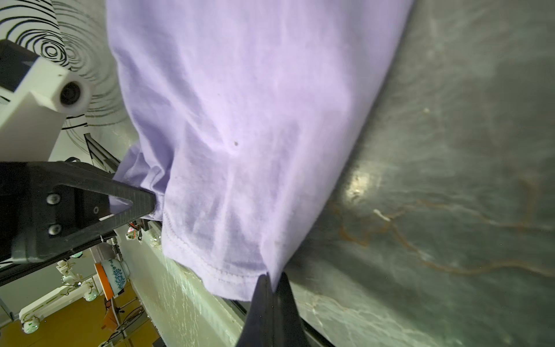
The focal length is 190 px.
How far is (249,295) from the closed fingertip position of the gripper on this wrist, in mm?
26

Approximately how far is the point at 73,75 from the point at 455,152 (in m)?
0.241

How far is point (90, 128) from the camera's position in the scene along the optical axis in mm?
479

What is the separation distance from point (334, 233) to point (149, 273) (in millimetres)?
488

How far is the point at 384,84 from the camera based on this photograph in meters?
0.068

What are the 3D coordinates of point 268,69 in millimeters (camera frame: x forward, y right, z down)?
(75, -1, -37)

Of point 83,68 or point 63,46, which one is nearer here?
point 83,68

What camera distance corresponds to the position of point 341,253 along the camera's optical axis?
100 millimetres

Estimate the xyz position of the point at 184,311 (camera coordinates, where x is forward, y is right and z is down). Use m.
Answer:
(0.316, -0.141, 0.210)

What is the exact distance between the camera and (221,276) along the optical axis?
117 mm

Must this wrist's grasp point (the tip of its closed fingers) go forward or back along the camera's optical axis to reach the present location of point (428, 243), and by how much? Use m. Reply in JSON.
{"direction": "back", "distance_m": 0.022}

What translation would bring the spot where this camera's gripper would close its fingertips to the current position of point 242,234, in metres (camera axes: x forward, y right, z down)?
(0.017, -0.018, -0.017)

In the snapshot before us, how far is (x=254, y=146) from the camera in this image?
0.304 ft

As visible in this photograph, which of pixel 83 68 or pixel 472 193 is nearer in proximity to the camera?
pixel 472 193

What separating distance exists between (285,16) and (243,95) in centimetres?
3.1

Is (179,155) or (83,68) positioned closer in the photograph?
(179,155)

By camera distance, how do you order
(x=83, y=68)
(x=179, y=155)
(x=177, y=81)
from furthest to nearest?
(x=83, y=68)
(x=179, y=155)
(x=177, y=81)

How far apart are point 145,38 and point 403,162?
135mm

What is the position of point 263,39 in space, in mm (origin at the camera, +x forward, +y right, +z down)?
(72, -3, -46)

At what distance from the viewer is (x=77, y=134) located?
0.528 meters

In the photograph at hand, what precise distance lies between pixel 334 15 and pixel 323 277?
0.114 m

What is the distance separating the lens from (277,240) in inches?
3.89

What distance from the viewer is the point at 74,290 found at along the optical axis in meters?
0.974

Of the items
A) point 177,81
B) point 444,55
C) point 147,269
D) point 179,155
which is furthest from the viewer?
point 147,269

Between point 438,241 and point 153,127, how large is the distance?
0.565 ft

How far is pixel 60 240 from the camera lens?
141 millimetres

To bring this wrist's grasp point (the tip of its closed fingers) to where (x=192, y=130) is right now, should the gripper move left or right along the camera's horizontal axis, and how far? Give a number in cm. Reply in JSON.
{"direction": "left", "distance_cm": 4.8}
